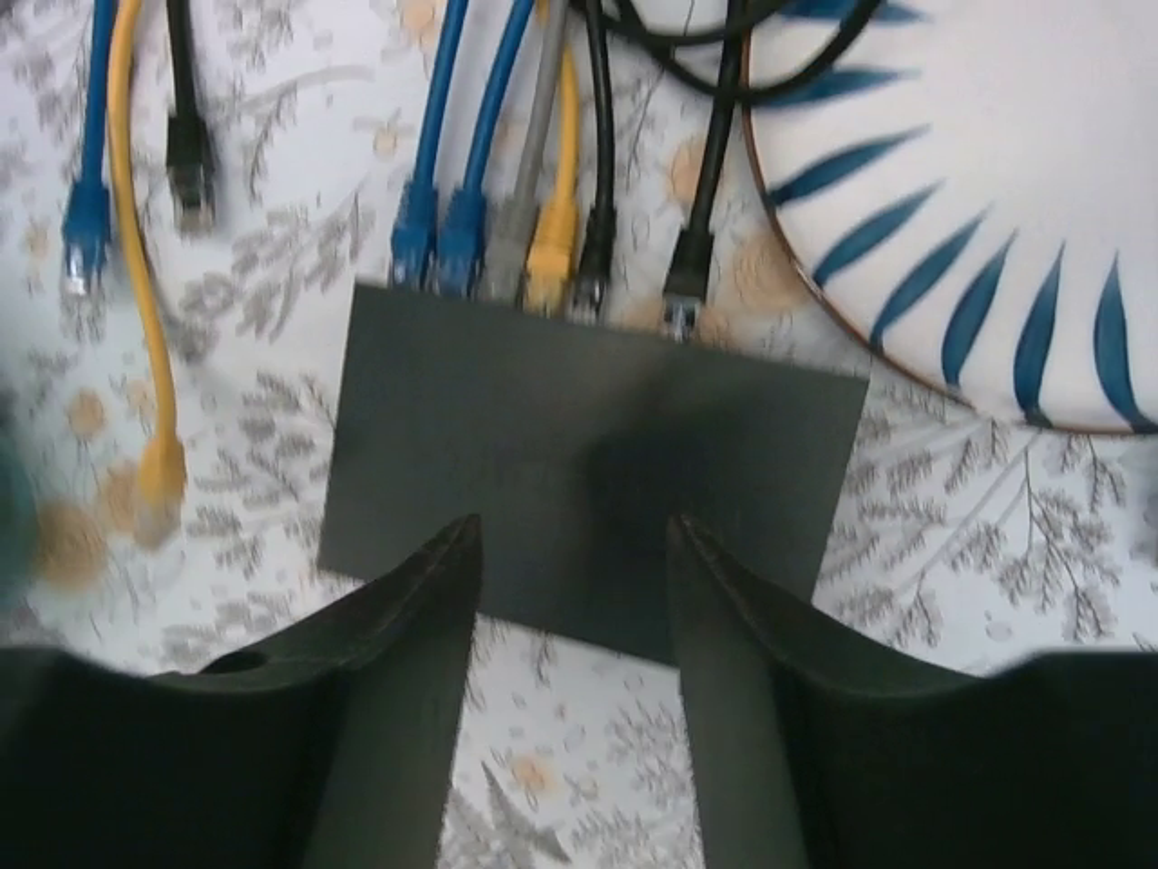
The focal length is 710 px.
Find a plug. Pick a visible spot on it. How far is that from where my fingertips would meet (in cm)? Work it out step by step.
Where the fingertips would meet: pixel (573, 534), depth: about 14.9 cm
Plug: pixel (460, 239), depth: about 22.5 cm
Forward = object depth - fingertip depth = 22.5 - 14.9 = 7.6 cm
Right of the fingertips: about -3.6 cm
Down from the fingertips: about -8.3 cm
Distance = sqrt(forward^2 + right^2 + down^2) = sqrt(7.6^2 + (-3.6)^2 + (-8.3)^2) = 11.8 cm
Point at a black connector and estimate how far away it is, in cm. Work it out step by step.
Pixel: (190, 149)
Edge pixels: (190, 116), (190, 234)
Size in the image = 234 - 116 = 118 px
Actual size: about 4.0 cm
Distance from the camera = focal length * actual size / size in the image = 710 * 4.0 / 118 = 24.1 cm
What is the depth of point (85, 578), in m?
0.294
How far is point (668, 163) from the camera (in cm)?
22.5
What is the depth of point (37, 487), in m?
0.293
